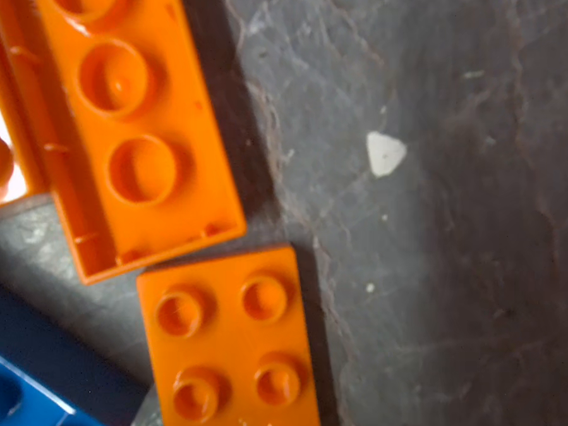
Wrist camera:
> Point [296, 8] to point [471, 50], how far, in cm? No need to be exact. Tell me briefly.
4 cm
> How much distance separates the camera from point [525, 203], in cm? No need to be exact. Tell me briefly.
About 10 cm.
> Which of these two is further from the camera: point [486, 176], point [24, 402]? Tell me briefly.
Probably point [486, 176].
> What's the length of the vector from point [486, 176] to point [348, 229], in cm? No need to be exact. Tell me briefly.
About 3 cm, straight-line.
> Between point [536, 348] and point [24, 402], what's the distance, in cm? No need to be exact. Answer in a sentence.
It comes to 11 cm.
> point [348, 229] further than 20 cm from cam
no
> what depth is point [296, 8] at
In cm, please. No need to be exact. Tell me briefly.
Maybe 9 cm.
